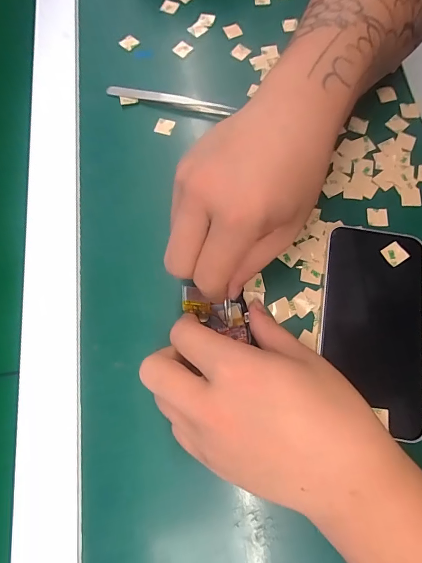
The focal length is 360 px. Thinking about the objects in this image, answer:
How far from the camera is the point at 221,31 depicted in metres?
0.362

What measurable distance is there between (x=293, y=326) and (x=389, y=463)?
4.28 inches

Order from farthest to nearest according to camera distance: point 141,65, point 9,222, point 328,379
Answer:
point 9,222 → point 141,65 → point 328,379

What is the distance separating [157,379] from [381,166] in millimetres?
247

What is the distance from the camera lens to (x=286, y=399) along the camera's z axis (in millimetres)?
167

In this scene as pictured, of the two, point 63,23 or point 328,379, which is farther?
point 63,23

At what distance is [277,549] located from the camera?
0.200 metres

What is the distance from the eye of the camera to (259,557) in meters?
0.200

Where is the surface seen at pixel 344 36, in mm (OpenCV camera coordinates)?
(87, -153, 230)

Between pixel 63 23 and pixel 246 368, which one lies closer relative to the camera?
pixel 246 368

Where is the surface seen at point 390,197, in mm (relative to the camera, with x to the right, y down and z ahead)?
(147, -65, 282)

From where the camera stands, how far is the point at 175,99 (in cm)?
32.3

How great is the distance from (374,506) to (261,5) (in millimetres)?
437

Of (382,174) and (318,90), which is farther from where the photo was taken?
(382,174)

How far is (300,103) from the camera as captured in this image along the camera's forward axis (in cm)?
20.9

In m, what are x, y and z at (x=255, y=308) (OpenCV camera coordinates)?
(0.033, 0.020, 0.241)

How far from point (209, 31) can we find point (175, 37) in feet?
0.108

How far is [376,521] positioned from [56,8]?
0.507 metres

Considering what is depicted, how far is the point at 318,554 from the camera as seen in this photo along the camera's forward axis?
7.70 inches

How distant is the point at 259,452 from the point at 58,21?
44.2cm

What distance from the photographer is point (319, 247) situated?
0.883 feet

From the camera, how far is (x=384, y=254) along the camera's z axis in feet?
0.843

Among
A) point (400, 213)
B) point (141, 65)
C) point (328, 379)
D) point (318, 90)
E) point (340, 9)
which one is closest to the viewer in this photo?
point (328, 379)
